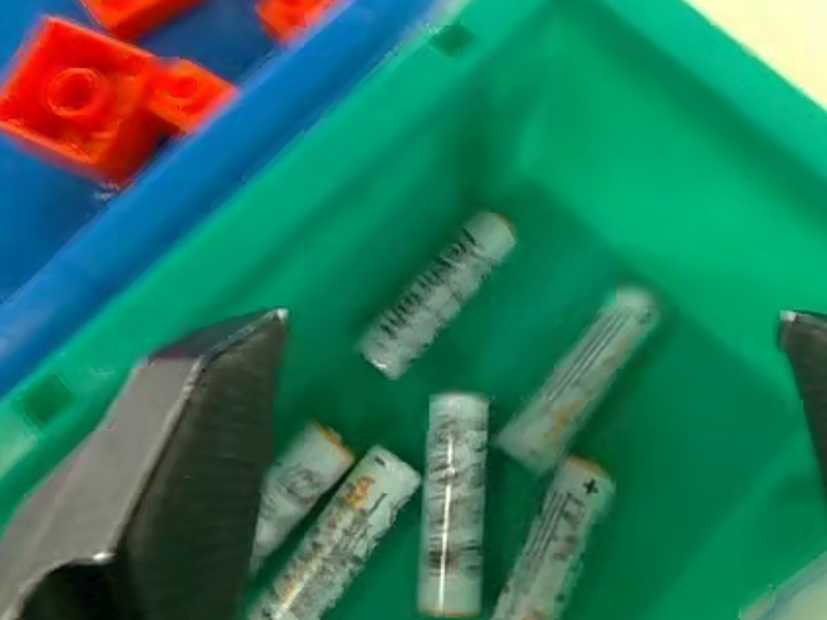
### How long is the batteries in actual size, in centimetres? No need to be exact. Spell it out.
five centimetres

